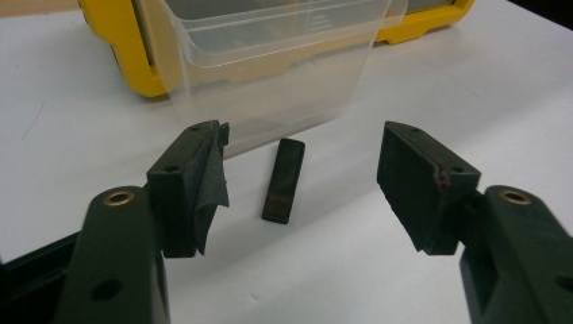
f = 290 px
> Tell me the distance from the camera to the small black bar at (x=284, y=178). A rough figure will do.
18 cm, roughly.
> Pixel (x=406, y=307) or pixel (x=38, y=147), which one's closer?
The closer one is pixel (x=406, y=307).
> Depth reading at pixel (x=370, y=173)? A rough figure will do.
Roughly 21 cm.
